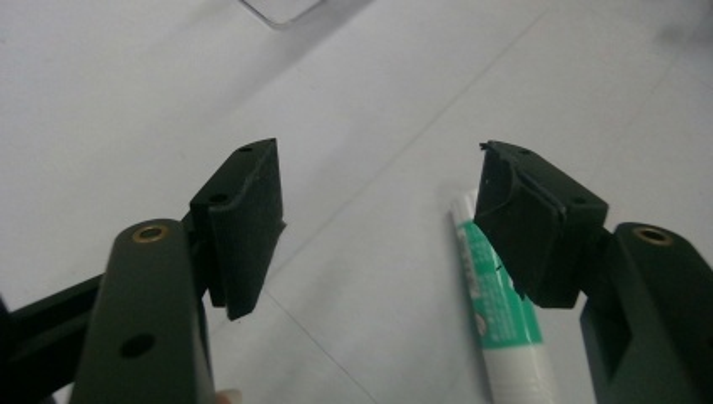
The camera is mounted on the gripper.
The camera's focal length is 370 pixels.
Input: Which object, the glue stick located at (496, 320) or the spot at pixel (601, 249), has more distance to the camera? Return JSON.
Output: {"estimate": "glue stick located at (496, 320)"}
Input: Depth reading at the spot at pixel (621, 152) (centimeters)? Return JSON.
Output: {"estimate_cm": 22.4}
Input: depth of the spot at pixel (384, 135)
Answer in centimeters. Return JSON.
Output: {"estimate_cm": 20.7}
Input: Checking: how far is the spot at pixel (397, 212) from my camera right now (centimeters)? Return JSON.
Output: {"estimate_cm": 19.0}
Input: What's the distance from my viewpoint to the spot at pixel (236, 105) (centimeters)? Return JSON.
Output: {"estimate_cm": 20.3}
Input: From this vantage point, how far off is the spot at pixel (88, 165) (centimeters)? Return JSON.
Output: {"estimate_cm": 17.9}
